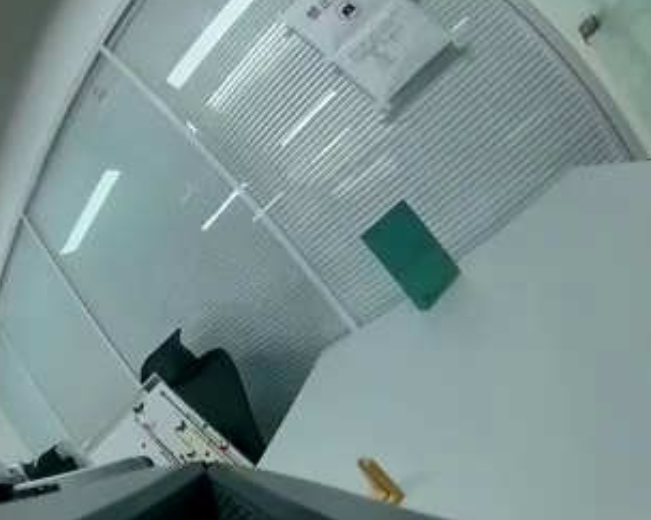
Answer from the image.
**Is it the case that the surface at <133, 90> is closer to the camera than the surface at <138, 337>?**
yes

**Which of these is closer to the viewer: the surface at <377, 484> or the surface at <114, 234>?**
the surface at <377, 484>

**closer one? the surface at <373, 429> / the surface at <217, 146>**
the surface at <373, 429>

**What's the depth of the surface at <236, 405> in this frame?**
101.3 cm

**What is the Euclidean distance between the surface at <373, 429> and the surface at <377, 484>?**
20.3 cm

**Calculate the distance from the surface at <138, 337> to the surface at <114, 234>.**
53.8 cm

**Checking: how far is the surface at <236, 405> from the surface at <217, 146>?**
95.9 cm

